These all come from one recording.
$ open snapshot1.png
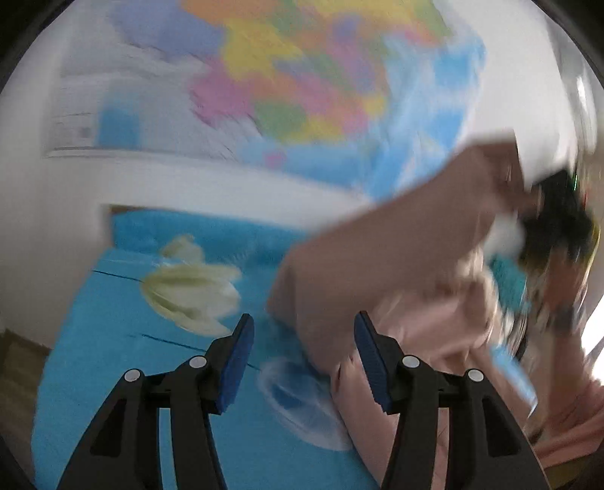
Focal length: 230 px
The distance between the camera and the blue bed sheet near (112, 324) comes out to 8 inches.
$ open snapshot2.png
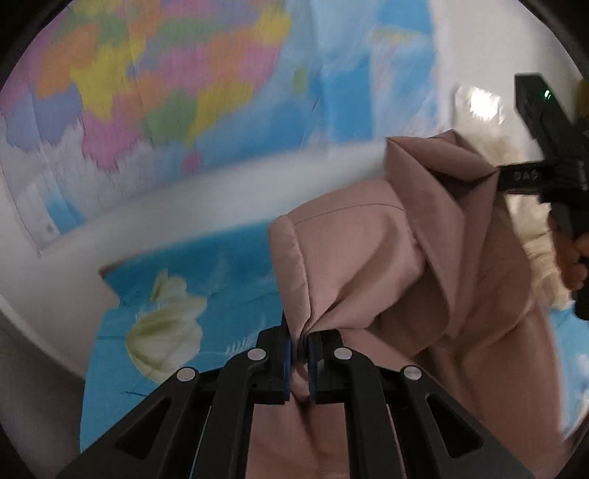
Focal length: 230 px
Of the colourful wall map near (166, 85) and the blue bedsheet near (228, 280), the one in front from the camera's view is the colourful wall map.
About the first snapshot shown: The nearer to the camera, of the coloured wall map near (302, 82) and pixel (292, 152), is the coloured wall map near (302, 82).
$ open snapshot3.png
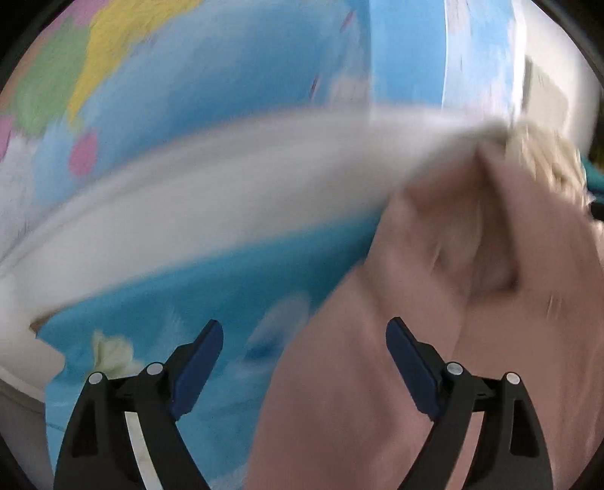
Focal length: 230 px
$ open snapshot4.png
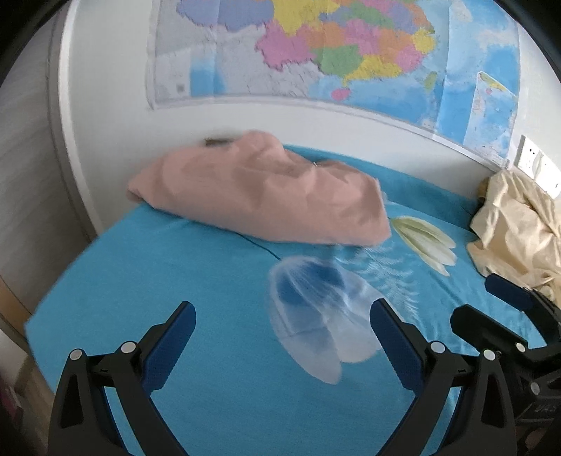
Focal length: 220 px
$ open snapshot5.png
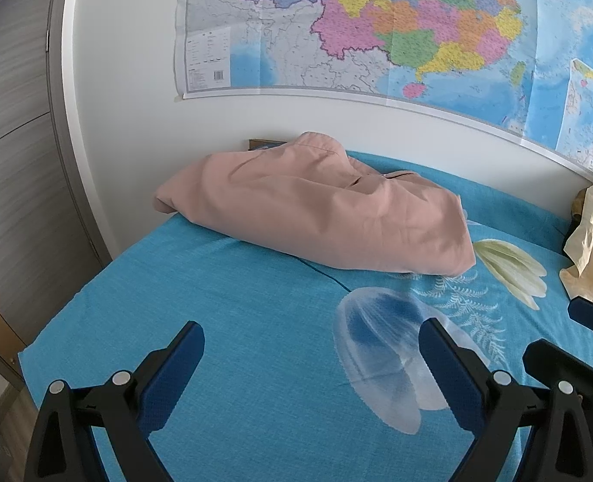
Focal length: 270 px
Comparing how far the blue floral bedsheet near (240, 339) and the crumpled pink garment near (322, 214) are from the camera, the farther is the crumpled pink garment.
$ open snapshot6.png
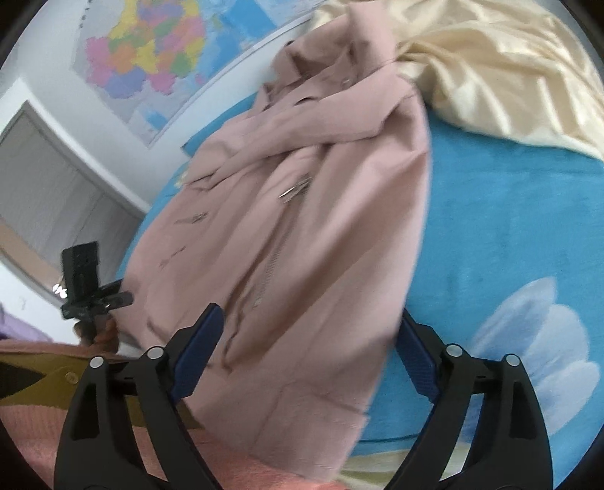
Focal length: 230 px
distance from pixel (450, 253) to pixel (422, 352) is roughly 3 inches
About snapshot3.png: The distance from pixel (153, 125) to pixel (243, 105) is 2 inches.
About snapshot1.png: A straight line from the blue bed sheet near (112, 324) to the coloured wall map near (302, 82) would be 18 inches long.
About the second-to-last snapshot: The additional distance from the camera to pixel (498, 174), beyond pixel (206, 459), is 9 inches.
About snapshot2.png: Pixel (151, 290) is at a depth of 13 inches.
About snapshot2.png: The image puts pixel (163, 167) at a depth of 10 inches.
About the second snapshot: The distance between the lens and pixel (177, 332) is 11 inches.
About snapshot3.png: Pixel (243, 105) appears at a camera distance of 4 inches.
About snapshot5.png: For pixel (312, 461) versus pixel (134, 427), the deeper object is pixel (312, 461).
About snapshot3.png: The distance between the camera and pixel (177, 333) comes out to 7 inches.
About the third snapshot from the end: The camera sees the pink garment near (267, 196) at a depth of 10 inches.
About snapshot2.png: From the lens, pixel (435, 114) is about 10 inches away.
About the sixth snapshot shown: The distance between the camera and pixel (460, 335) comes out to 3 inches.
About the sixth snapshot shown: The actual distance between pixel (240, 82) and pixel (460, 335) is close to 26 inches.
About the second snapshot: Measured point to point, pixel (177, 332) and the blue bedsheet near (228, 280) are 5 inches apart.
